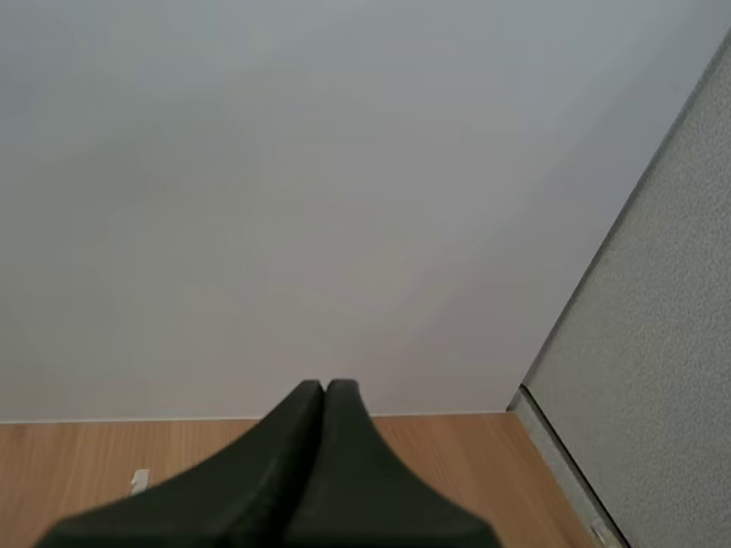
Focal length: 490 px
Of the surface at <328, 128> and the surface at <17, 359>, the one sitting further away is the surface at <17, 359>.
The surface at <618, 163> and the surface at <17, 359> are 56.2 cm apart.
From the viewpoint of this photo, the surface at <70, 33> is 29.6 cm away.
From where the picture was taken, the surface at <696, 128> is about 40.6 cm away.
